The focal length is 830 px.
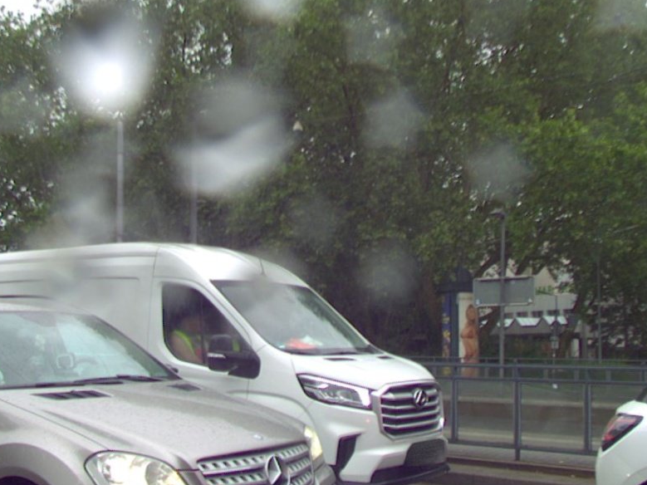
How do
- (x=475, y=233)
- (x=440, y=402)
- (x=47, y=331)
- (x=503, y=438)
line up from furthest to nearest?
(x=475, y=233), (x=503, y=438), (x=440, y=402), (x=47, y=331)

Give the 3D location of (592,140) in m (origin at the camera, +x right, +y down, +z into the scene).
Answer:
(9.50, -3.46, 32.08)

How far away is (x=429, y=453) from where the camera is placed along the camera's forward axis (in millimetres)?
6934

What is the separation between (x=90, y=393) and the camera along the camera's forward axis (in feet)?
13.1

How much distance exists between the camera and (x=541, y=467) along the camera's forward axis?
8.63m

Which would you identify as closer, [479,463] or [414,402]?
[414,402]

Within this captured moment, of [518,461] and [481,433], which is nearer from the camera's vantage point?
[518,461]

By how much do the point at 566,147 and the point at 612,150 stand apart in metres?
2.43

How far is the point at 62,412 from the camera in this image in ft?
12.5

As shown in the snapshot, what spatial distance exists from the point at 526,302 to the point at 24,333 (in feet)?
56.3

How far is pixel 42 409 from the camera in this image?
3.77 m

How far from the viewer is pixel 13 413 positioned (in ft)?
12.1

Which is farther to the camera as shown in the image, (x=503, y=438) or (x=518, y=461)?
(x=503, y=438)

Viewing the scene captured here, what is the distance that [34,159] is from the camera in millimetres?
45445

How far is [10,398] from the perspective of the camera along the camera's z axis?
3.88 meters

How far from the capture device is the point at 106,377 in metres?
4.95

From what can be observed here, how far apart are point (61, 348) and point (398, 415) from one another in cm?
276

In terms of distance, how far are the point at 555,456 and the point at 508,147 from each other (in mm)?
25415

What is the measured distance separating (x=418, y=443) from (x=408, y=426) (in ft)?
1.06

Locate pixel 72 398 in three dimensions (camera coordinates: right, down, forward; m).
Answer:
(-1.25, 0.75, 3.95)

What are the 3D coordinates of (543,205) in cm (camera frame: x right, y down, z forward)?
(804, -123, 3265)

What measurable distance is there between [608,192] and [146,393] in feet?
117

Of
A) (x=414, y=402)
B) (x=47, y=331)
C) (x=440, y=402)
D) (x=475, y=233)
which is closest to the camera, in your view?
(x=47, y=331)
